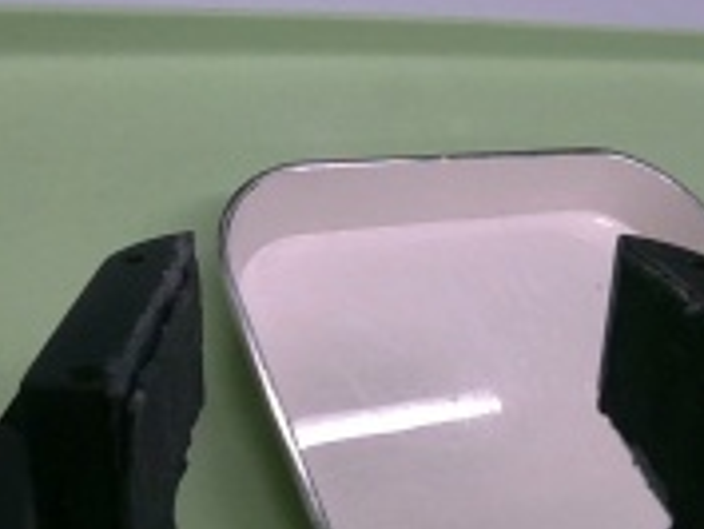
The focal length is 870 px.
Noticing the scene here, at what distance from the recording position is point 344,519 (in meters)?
0.173

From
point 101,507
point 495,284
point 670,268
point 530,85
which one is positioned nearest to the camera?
point 101,507

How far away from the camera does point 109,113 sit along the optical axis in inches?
8.56

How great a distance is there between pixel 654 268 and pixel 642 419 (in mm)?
17

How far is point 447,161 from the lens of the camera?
227mm

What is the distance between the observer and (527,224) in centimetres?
24.9

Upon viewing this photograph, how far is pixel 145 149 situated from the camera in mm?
214

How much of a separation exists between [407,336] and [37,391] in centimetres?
14.2

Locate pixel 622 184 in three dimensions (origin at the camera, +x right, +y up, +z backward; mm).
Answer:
(81, 24, -262)

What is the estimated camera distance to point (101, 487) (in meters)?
0.073

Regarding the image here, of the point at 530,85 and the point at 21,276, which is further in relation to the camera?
the point at 530,85

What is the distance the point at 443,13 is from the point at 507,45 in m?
0.032

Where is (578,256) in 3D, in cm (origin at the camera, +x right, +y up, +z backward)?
(6.5, 0.2, -24.8)

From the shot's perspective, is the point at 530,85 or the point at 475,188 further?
the point at 530,85

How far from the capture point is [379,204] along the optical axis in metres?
0.223

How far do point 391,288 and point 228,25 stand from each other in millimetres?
90

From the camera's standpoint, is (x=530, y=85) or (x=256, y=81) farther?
(x=530, y=85)

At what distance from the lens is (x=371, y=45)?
0.269 meters

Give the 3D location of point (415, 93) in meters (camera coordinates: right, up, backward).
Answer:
(0.020, 0.053, -0.269)

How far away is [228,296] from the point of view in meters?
0.185

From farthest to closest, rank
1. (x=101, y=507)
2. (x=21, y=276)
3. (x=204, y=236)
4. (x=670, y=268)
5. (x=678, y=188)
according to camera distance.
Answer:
(x=678, y=188) > (x=204, y=236) > (x=21, y=276) > (x=670, y=268) > (x=101, y=507)

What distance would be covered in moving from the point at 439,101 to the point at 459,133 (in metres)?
0.014

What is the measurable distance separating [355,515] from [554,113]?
0.556 feet
